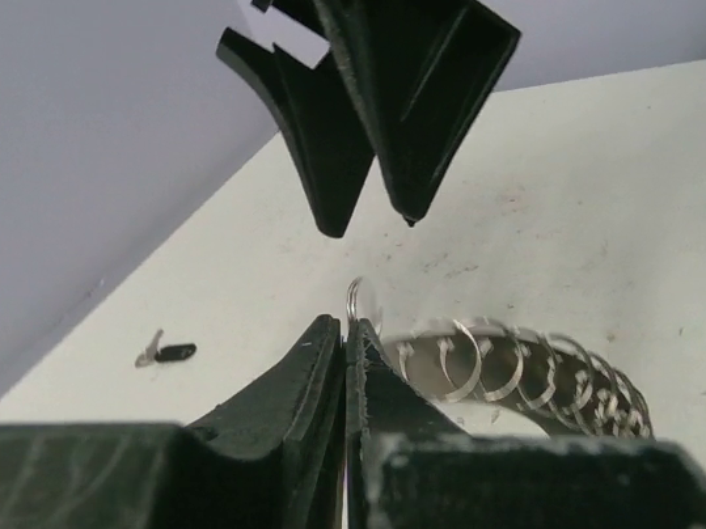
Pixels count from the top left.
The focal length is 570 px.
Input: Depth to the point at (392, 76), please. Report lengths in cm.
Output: 21
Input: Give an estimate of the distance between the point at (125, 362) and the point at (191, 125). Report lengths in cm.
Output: 42
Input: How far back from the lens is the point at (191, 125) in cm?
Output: 87
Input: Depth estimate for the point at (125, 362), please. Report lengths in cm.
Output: 59
